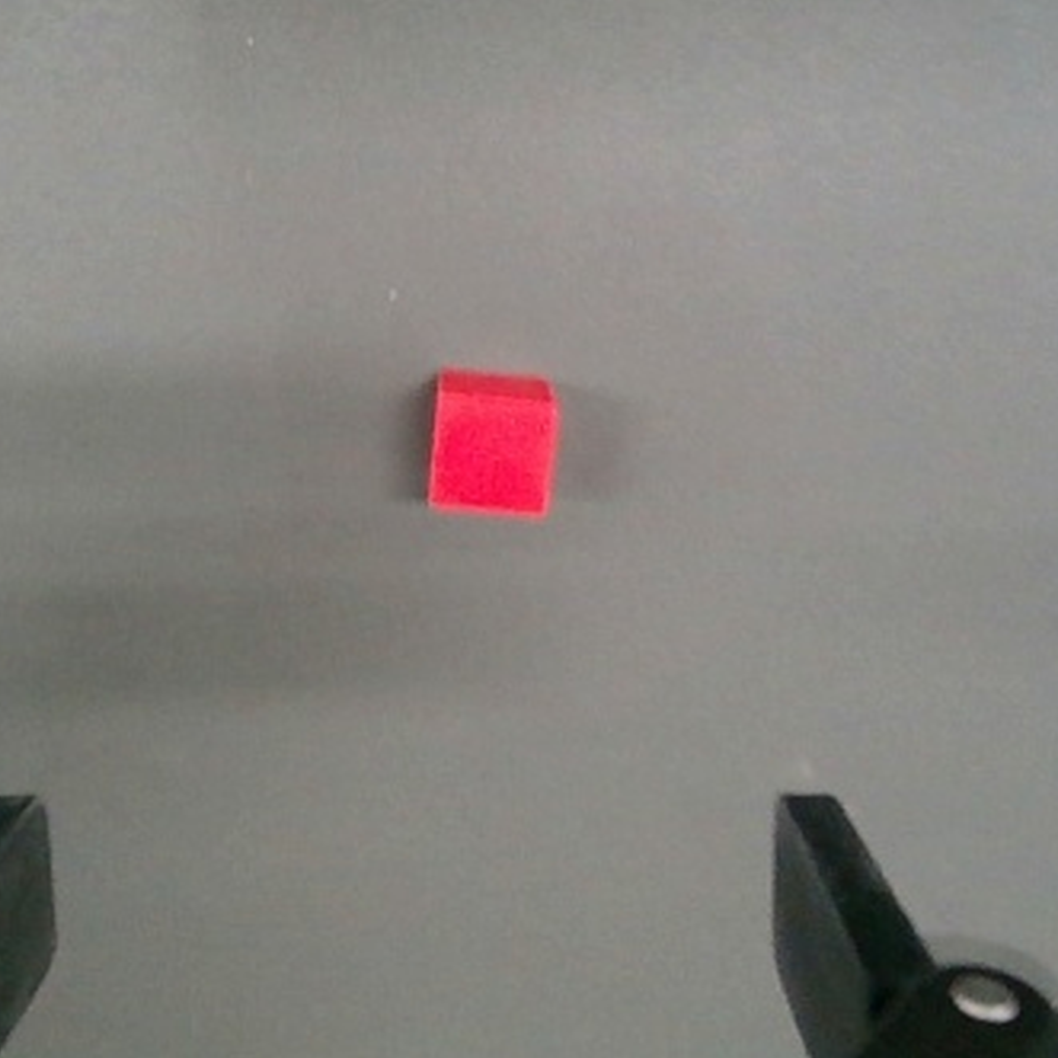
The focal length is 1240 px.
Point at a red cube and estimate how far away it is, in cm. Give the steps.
Position in the image: (493, 417)
Opposite edges: (432, 438), (554, 448)
Apparent size = √((554 − 432)² + (448 − 438)²) = 122 px
Actual size ≈ 3.7 cm
Distance = focal length × actual size ÷ apparent size = 1240 × 3.7 ÷ 122 = 37.6 cm
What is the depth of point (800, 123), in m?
0.386
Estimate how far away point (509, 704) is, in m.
0.432
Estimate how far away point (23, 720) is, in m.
0.430
